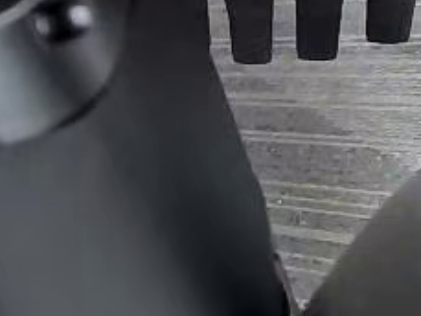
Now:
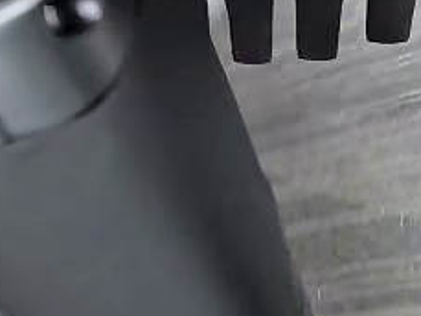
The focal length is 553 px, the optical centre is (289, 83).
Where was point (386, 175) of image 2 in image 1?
[379, 109]
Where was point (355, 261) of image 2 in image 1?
[323, 182]
